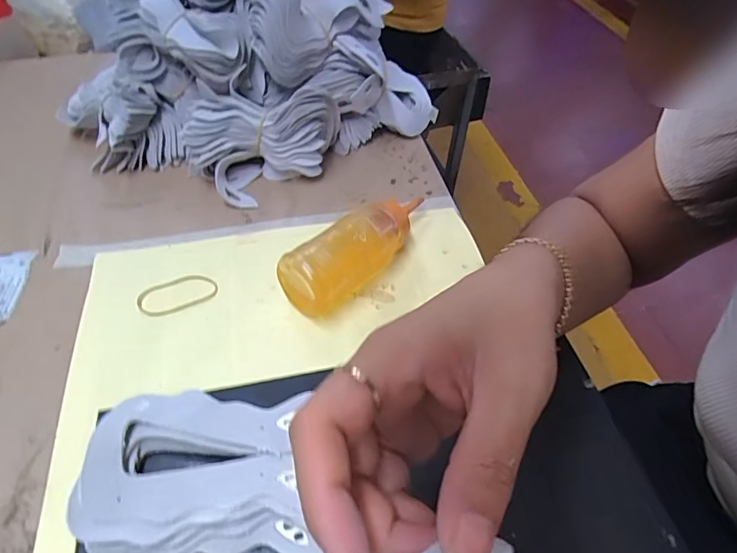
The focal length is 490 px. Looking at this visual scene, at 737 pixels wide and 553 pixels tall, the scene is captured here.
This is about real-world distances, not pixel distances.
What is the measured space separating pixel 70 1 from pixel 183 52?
16.03 inches

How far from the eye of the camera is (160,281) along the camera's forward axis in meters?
0.379

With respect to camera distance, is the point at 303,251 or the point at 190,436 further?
the point at 303,251

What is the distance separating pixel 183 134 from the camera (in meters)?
0.428

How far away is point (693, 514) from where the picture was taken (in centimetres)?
34.7

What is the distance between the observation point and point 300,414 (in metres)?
0.153

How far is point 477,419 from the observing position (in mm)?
161

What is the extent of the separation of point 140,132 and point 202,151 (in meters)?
0.070

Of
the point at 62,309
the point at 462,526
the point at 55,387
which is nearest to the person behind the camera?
the point at 462,526

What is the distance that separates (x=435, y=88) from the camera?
1146mm

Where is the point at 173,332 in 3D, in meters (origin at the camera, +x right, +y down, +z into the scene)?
(-0.144, 0.041, 0.357)

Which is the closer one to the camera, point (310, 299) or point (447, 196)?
point (310, 299)

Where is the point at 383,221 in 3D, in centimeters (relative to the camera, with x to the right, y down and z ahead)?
(1.1, -4.4, 38.8)

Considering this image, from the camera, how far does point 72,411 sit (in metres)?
0.315

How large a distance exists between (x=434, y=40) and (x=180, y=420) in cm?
103.2

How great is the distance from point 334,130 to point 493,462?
37.9 cm

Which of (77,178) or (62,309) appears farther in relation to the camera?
(77,178)

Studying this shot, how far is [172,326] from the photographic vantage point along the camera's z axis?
360mm

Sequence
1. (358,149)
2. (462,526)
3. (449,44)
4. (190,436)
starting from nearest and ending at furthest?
1. (462,526)
2. (190,436)
3. (358,149)
4. (449,44)

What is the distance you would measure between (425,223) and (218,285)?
0.186m

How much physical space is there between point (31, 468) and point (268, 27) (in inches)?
14.41

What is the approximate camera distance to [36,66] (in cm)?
59.1

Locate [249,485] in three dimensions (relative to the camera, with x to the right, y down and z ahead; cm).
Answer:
(-6.2, 10.7, 25.5)
